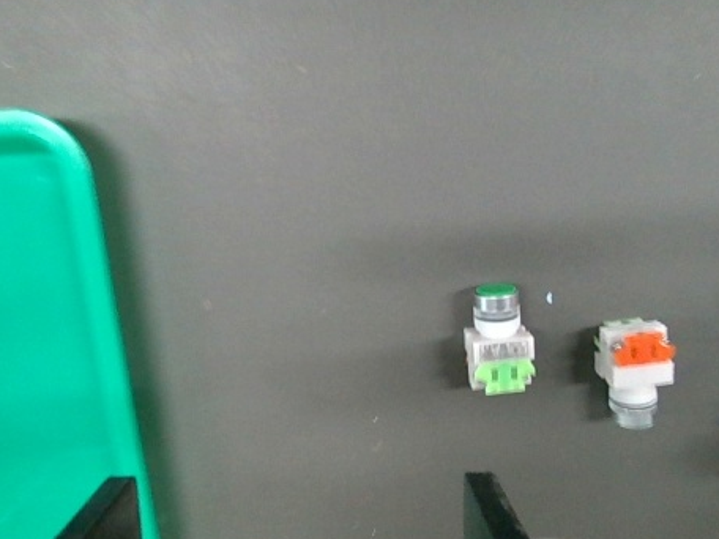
By my estimate, the point at column 336, row 183 is 14.3 inches from the camera.
In camera coordinates, the point at column 595, row 304 has a depth of 15.2 inches.
Measured in 3D, the distance from the point at column 595, row 304 to the point at column 63, row 265 is 12.9 inches.
The actual distance between the point at column 404, row 415 and the point at column 46, row 323 is close to 9.2 inches.
By my estimate, the point at column 63, row 265 is 14.4 inches from the camera.
A string stretched from the point at column 145, row 40 to the point at column 133, row 273 would measure 5.3 inches.
The distance between the camera and the point at column 46, row 323 comes out to 14.7 inches.
Of the point at column 145, row 40 and the point at column 404, row 415, the one in front from the camera's view is the point at column 145, row 40.
